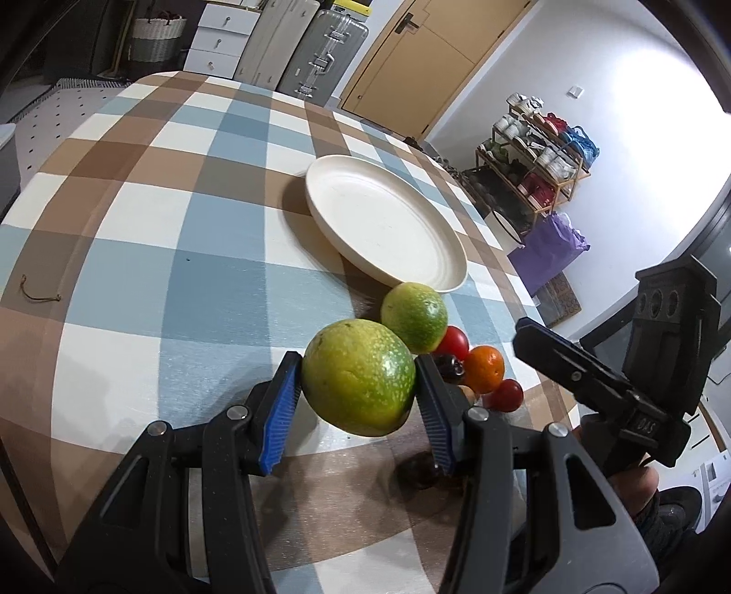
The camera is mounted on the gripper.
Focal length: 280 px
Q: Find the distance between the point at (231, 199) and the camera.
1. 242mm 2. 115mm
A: 1. 242mm
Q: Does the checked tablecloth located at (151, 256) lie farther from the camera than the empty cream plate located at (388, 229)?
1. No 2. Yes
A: 1. No
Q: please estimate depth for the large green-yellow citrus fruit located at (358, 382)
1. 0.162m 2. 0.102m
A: 2. 0.102m
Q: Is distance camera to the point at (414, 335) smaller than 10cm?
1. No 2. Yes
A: 1. No
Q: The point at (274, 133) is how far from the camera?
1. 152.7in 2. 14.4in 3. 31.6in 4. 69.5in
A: 2. 14.4in
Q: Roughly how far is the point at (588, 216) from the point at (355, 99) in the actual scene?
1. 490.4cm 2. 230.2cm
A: 2. 230.2cm
